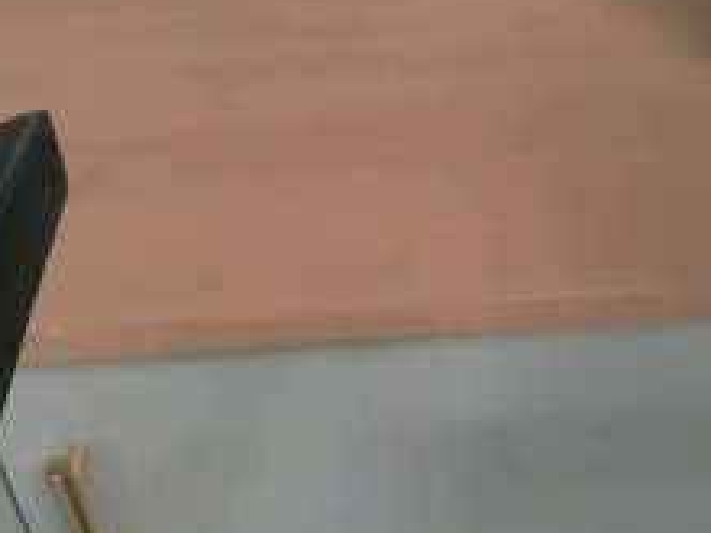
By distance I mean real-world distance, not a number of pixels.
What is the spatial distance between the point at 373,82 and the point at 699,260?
0.19 metres

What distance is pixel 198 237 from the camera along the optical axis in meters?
0.45

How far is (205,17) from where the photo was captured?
575mm

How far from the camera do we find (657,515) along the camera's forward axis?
1.872 ft

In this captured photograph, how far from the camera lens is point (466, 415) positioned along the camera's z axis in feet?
1.58

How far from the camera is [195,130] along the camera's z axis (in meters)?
0.50

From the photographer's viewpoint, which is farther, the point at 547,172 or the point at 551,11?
the point at 551,11

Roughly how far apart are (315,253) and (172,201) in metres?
0.07

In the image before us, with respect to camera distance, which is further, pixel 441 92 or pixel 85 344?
pixel 441 92

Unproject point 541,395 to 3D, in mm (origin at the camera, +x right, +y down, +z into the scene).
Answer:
(83, 57, 476)

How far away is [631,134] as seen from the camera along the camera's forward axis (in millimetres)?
495

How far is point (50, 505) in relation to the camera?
0.52 m

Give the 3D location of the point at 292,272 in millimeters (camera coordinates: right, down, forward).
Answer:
(-26, 2, 435)

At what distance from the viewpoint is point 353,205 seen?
0.46 meters

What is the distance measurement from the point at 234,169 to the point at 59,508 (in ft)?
0.57

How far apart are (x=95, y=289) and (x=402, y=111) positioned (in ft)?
0.57

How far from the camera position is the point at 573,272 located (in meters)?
0.43

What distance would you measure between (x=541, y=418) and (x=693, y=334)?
3.22 inches

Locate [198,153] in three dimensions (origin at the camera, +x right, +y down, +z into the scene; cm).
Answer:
(-7.3, -5.3, 49.1)

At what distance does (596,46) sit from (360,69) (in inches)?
4.98
